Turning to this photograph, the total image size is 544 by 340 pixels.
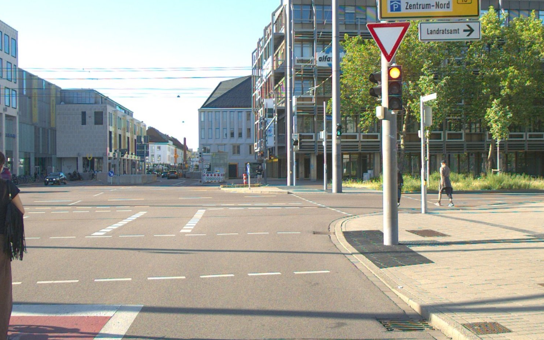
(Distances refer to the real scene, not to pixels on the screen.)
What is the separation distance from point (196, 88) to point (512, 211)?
20532 millimetres

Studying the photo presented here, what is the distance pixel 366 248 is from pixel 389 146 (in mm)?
58518

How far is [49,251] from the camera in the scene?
33.5 feet

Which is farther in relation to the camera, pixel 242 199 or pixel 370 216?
pixel 242 199

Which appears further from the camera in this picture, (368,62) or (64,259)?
(368,62)

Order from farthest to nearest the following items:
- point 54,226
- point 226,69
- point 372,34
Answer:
point 226,69 > point 54,226 > point 372,34

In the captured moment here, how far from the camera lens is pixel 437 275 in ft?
26.5

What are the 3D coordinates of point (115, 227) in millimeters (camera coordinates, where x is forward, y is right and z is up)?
(14408, -3834, -1333)

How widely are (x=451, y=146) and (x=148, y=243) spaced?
62123mm

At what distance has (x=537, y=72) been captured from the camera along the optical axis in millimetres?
58519

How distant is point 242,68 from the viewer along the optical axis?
34083 millimetres

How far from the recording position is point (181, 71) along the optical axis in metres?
34.0

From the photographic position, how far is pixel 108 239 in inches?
469

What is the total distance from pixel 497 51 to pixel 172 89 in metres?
39.2

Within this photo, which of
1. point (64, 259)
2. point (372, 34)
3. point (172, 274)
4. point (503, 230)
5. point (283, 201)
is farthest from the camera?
point (283, 201)

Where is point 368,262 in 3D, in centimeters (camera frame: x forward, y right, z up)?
(932, 153, -139)

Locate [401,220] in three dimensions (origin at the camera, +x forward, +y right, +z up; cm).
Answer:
(1573, 345, -128)

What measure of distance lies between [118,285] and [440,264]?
473 cm

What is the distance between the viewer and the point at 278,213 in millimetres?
18676

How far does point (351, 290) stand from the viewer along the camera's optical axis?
733 centimetres

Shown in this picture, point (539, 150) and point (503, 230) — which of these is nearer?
point (503, 230)

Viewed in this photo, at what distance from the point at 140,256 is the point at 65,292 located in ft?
8.99

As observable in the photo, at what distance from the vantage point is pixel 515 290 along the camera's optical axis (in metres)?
6.98
